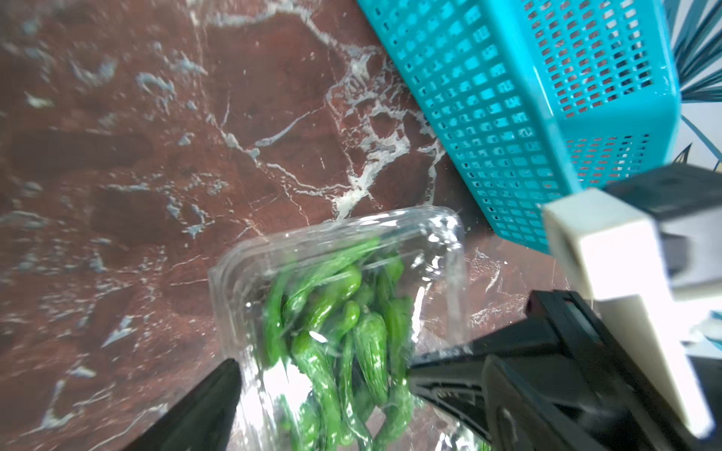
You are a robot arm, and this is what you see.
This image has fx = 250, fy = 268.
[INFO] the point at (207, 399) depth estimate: 0.075 meters.
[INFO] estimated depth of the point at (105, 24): 0.132 meters.
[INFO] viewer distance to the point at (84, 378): 0.128 meters.
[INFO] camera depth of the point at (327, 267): 0.162 meters.
